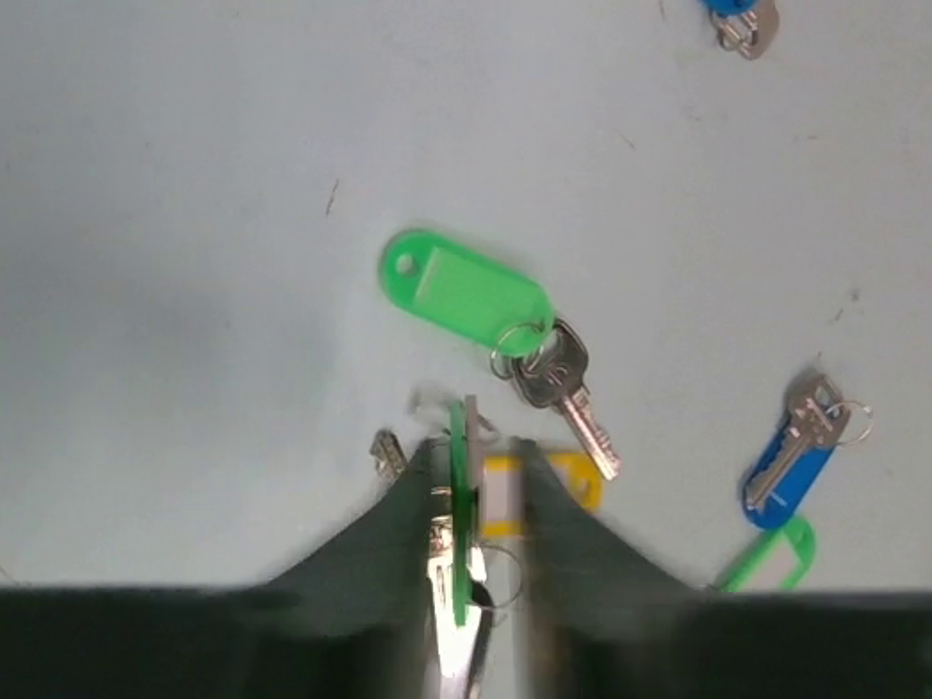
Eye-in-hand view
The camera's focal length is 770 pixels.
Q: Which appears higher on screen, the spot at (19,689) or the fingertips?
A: the fingertips
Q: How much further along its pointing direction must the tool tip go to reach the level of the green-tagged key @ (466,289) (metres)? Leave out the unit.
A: 0.068
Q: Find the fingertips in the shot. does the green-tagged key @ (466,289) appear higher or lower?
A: higher
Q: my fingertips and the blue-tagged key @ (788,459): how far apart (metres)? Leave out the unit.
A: 0.152
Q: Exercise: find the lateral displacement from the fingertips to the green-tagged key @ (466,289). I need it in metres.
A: left: 0.004
